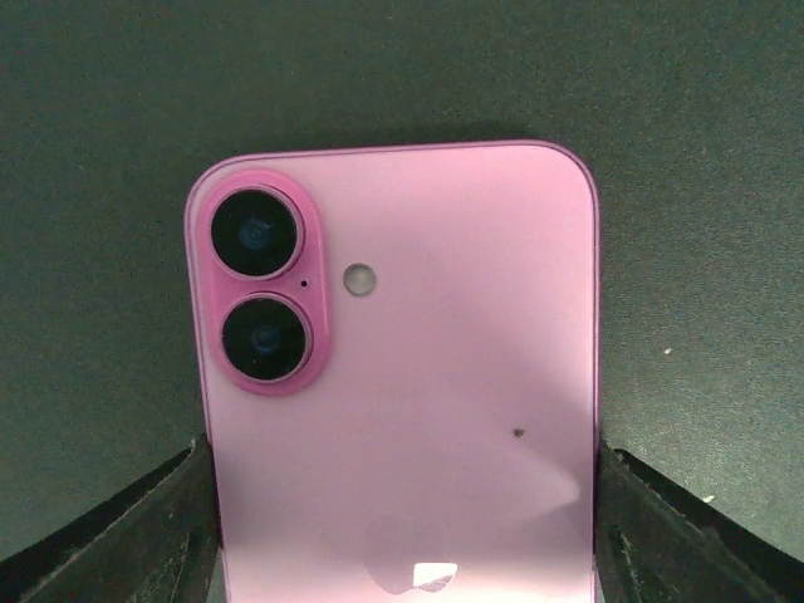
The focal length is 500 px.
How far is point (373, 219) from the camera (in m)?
0.08
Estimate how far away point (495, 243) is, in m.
0.08
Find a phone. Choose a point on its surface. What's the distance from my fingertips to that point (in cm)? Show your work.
Where the fingertips would meet: pixel (406, 476), depth: about 9.6 cm
Phone: pixel (395, 300), depth: about 8.2 cm
Ahead = object depth - fingertip depth = 8.2 - 9.6 = -1.4 cm
Right of the fingertips: about -0.2 cm
Down from the fingertips: about -3.4 cm
Total distance = sqrt(ahead^2 + right^2 + down^2) = sqrt((-1.4)^2 + (-0.2)^2 + (-3.4)^2) = 3.7 cm
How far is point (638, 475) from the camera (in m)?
0.08
